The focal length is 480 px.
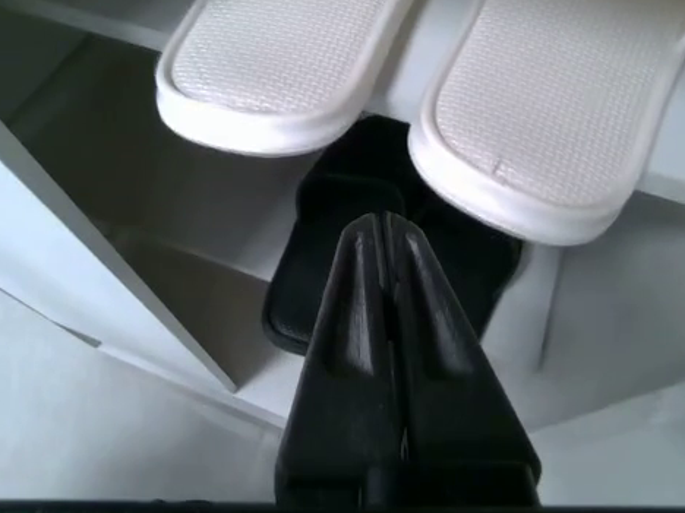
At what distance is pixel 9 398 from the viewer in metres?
0.74

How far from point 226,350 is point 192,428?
0.16 m

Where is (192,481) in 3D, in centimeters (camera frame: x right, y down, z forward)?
(-21.7, 32.4, 68.7)

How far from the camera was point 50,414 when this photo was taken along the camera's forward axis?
73.2cm

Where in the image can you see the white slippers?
[277,67]

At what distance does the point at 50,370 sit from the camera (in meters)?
0.76

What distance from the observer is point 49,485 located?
694mm

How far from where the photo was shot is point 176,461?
2.295 ft

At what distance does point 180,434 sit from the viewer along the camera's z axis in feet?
2.34

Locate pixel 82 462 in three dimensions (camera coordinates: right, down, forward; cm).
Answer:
(-38.3, 30.4, 70.3)

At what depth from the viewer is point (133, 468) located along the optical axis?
69.9 cm

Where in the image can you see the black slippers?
(321, 257)

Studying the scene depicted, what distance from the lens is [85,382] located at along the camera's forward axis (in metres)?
0.75

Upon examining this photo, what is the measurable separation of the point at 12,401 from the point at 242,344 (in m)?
0.40
